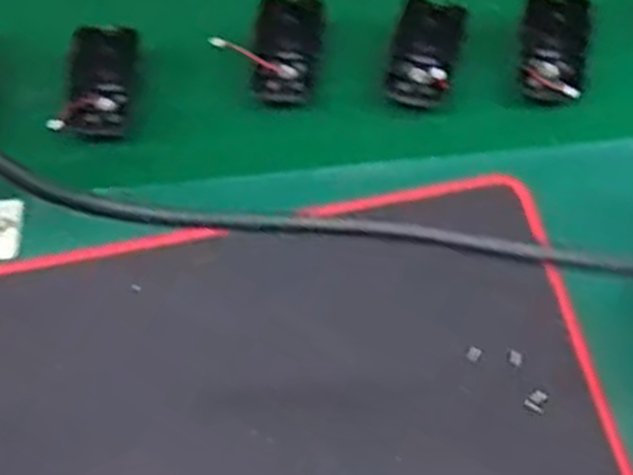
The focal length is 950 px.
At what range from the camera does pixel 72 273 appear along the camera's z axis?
21.20 inches

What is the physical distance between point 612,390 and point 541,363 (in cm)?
6.9

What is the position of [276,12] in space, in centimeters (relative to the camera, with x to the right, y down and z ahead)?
(-2.6, -14.2, 59.4)

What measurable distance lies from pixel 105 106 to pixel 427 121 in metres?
0.202

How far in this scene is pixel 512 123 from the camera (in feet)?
1.929

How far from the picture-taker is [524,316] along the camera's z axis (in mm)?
515

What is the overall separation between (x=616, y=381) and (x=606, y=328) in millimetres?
31

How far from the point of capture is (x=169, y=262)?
1.777 feet

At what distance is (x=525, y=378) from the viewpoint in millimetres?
512

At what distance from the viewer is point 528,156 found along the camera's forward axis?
57.7 cm

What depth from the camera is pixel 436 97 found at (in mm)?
599

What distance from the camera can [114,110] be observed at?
1.948ft

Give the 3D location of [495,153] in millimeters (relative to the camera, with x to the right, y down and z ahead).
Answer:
(110, -52, 581)

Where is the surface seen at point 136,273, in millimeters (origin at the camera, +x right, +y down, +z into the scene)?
(-102, 20, 540)

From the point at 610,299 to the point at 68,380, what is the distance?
313mm

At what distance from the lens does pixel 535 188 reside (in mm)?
567

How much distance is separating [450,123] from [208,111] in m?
0.164

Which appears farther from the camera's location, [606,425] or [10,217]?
[10,217]

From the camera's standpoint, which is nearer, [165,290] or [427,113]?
[165,290]

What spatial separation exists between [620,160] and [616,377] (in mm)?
127
